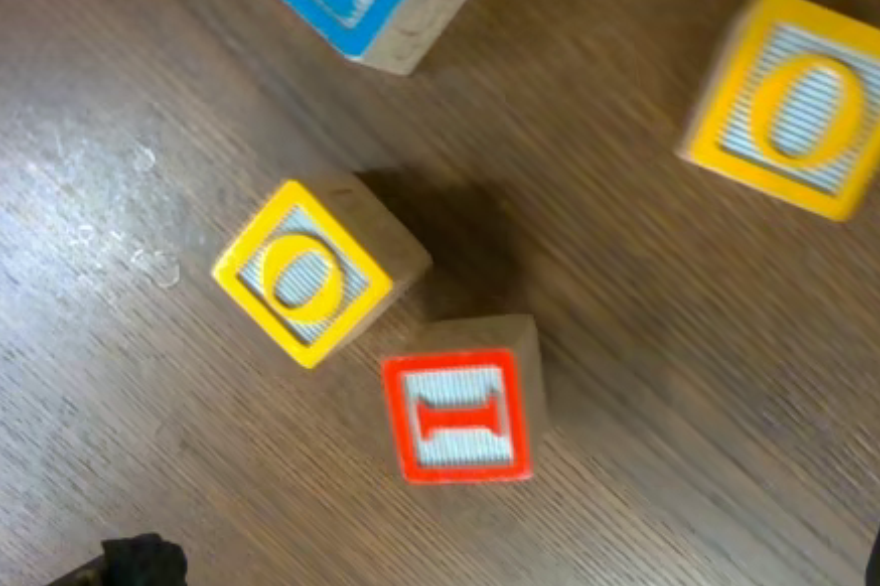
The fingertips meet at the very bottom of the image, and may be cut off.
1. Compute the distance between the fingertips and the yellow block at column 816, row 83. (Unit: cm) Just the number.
9.6
